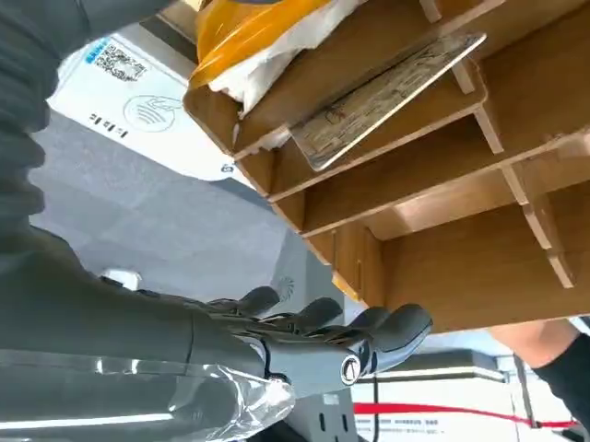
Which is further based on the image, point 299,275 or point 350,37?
point 299,275

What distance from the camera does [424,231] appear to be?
229 millimetres

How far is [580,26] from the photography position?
132mm

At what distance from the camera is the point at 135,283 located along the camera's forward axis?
3.017m

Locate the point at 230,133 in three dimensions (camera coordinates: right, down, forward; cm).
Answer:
(-2.8, -3.7, 17.3)

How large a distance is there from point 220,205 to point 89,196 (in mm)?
647

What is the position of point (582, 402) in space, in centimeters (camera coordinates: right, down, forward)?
(40.4, 25.6, 53.9)

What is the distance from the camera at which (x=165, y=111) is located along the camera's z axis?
9.10 inches

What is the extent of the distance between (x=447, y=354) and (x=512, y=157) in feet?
17.913

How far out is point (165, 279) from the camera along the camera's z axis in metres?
2.954

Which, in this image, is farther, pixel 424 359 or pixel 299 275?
pixel 424 359

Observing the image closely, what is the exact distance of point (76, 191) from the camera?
197.7cm

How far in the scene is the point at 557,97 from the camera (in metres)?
0.128

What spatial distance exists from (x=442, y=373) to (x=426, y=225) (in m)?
5.339

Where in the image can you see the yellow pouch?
[254, 28]

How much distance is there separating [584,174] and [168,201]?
1.969m

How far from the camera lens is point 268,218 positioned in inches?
82.40

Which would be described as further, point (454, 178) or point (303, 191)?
point (303, 191)
